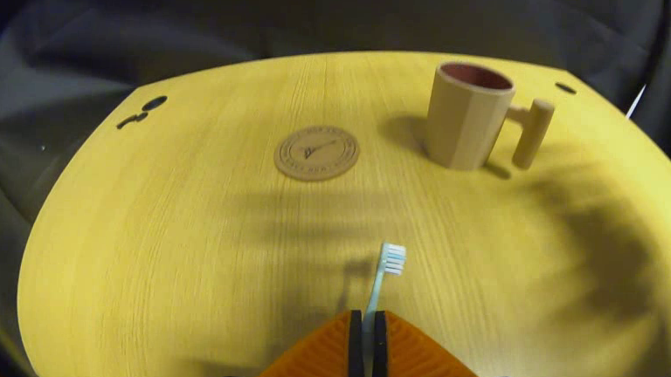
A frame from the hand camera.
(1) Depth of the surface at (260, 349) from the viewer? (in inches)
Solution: Looks like 6.3in.
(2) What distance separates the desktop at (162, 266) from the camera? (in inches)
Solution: Its depth is about 8.4in.
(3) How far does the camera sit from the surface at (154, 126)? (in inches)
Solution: 15.3in.
